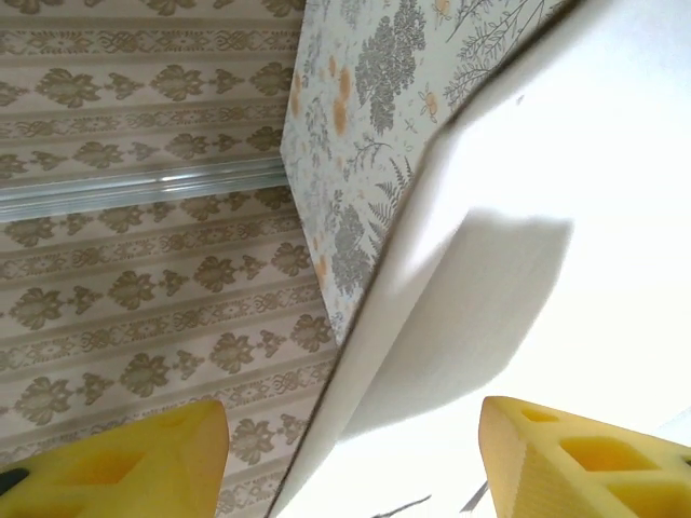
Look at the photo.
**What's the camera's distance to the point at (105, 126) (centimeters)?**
61.7 centimeters from the camera.

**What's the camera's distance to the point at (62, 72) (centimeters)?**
51.6 centimeters from the camera.

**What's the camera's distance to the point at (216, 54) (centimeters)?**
56.0 centimeters from the camera.

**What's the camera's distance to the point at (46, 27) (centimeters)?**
46.1 centimeters from the camera.

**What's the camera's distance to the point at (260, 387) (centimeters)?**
68.6 centimeters from the camera.

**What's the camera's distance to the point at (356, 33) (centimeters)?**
39.8 centimeters from the camera.

